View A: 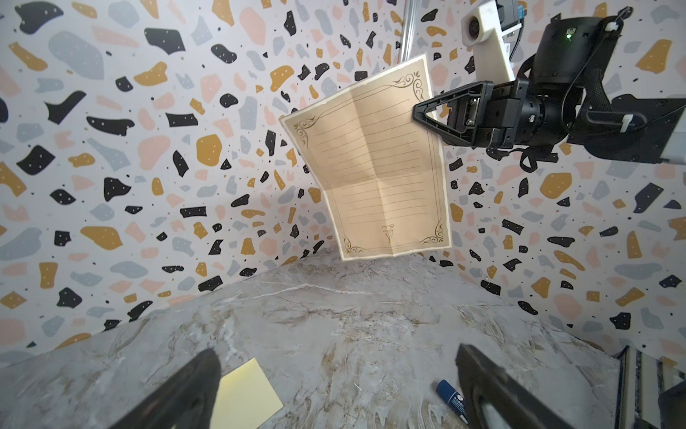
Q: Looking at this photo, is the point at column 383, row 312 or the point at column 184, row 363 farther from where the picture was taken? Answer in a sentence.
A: Comparing the point at column 383, row 312 with the point at column 184, row 363, the object at greater depth is the point at column 383, row 312.
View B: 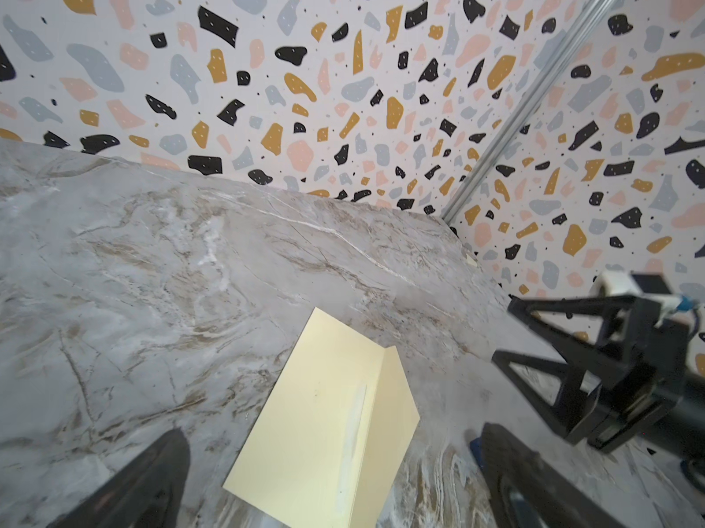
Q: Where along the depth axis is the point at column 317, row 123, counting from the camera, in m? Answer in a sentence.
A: Relative to the camera, the point at column 317, row 123 sits at a depth of 0.567 metres.
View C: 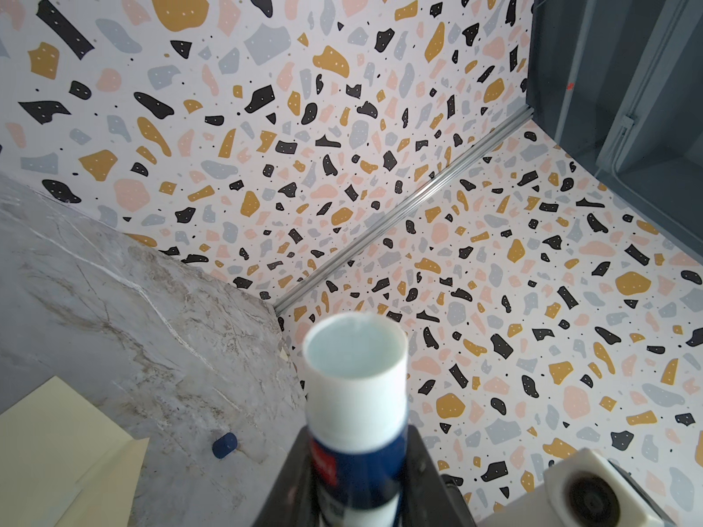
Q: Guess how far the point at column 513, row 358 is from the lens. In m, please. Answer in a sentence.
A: Along the camera's viewing axis, the point at column 513, row 358 is 0.678 metres out.
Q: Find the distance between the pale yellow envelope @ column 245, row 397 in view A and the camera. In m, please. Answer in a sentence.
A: From the look of it, the pale yellow envelope @ column 245, row 397 in view A is 0.404 metres from the camera.
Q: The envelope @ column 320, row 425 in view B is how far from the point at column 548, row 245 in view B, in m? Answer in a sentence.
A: The estimated distance from the envelope @ column 320, row 425 in view B to the point at column 548, row 245 in view B is 0.673 metres.
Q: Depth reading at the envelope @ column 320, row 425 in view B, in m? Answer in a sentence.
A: The distance from the camera to the envelope @ column 320, row 425 in view B is 0.292 metres.
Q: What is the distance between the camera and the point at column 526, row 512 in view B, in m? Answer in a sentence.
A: Measured from the camera, the point at column 526, row 512 in view B is 0.074 metres away.
